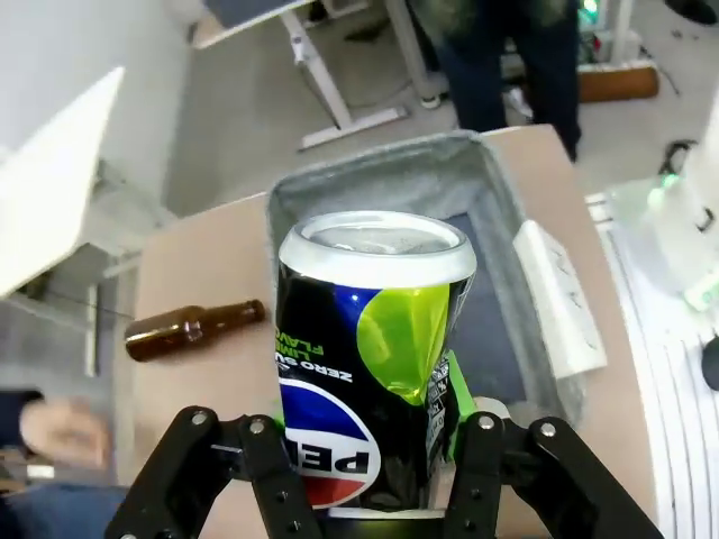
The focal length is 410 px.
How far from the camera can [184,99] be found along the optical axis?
2.212 metres

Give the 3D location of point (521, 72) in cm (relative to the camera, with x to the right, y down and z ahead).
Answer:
(66.6, -83.3, 143.9)

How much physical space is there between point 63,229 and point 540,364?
863 mm

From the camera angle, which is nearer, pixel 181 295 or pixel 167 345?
pixel 167 345

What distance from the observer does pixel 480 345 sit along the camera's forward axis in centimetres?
37.1

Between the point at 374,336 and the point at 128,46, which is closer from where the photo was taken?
the point at 374,336

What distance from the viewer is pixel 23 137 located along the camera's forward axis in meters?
1.272

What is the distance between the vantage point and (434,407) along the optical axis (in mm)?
106

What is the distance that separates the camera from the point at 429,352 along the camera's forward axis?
0.098 metres

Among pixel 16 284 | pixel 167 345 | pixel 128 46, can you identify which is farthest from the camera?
pixel 128 46

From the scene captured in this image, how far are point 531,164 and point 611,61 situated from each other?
1.427m

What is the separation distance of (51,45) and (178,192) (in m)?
1.119

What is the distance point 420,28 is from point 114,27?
73.10 inches

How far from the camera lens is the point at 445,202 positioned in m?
0.424

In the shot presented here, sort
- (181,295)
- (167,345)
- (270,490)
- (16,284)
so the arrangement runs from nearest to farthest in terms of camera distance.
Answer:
1. (270,490)
2. (167,345)
3. (181,295)
4. (16,284)

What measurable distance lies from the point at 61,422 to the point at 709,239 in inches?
28.71

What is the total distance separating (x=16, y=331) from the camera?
62.72 inches

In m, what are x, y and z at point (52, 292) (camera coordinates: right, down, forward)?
(-1.693, 0.094, 1.797)

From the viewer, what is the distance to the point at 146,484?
7.9 cm

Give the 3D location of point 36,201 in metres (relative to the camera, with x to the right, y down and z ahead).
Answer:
(-0.805, -0.184, 0.777)

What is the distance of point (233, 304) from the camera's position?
1.446ft

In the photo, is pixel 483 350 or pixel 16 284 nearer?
pixel 483 350

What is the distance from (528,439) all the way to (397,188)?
1.121 feet
